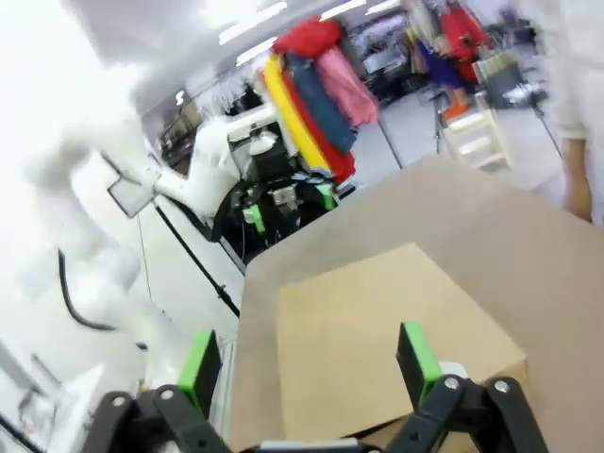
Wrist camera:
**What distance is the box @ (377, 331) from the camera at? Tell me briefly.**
12.8 inches or so.

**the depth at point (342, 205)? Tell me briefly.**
Depth: 35.6 inches.

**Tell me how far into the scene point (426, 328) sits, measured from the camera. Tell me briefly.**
I'd estimate 11.6 inches.

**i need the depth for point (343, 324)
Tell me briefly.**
About 14.1 inches.

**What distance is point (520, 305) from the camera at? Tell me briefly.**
That's 13.4 inches.

